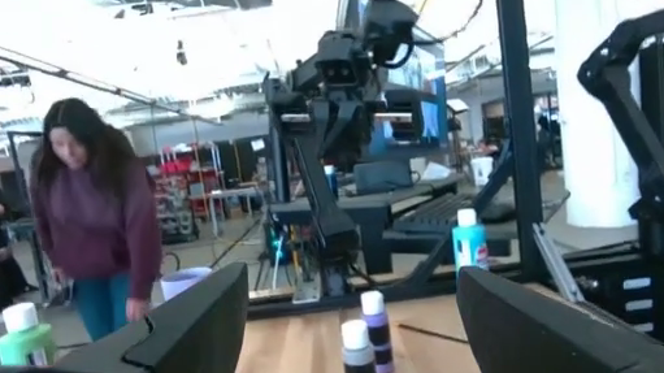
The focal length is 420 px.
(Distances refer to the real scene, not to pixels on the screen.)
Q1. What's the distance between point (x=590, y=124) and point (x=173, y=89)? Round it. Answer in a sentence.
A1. The vector from point (x=590, y=124) to point (x=173, y=89) has a length of 3.8 metres.

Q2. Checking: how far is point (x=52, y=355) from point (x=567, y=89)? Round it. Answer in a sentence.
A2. Point (x=567, y=89) lies at a distance from point (x=52, y=355) of about 3.7 metres.

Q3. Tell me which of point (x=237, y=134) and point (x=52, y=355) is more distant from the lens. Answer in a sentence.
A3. Measured from the camera, the farther of point (x=237, y=134) and point (x=52, y=355) is point (x=237, y=134).

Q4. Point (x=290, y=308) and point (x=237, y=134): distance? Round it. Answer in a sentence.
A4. Point (x=237, y=134) lies at a distance from point (x=290, y=308) of about 3.8 metres.

